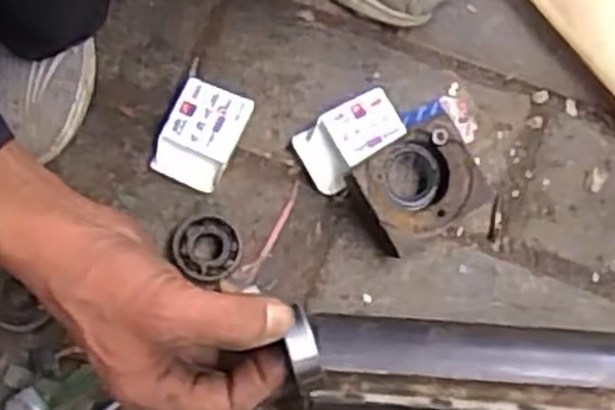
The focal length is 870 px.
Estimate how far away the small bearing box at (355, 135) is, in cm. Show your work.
Edge pixels: (306, 174), (394, 105)
True size ≈ 7.8 cm
Size in pixels = √((394 − 306)² + (174 − 105)²) = 112 px
Depth = focal length × true size ÷ size in pixels = 870 × 7.8 ÷ 112 = 60.6 cm
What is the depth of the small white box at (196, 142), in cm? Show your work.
Edge pixels: (222, 88), (177, 182)
True size ≈ 7.4 cm
Size in pixels = √((222 − 177)² + (182 − 88)²) = 104 px
Depth = focal length × true size ÷ size in pixels = 870 × 7.4 ÷ 104 = 61.9 cm
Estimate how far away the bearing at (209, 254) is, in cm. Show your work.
Edge pixels: (167, 249), (241, 249)
True size ≈ 5.0 cm
Size in pixels = 241 − 167 = 74 px
Depth = focal length × true size ÷ size in pixels = 870 × 5.0 ÷ 74 = 58.8 cm
